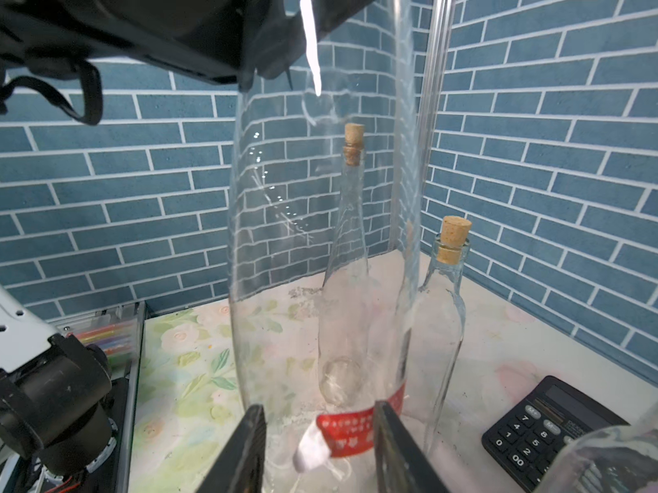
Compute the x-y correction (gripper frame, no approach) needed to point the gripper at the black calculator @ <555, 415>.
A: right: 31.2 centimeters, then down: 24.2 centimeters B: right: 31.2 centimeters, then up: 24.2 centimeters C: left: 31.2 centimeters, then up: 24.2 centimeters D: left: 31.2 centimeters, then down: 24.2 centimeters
A
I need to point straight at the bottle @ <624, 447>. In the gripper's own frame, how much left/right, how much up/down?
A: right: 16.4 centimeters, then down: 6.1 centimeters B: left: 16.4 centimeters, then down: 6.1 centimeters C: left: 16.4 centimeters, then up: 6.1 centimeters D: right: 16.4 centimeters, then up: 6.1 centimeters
A
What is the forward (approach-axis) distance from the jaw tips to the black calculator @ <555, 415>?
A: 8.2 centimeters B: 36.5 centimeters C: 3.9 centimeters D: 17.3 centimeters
D
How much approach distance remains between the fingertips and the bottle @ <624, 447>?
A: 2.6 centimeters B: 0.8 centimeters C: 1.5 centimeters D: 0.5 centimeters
A
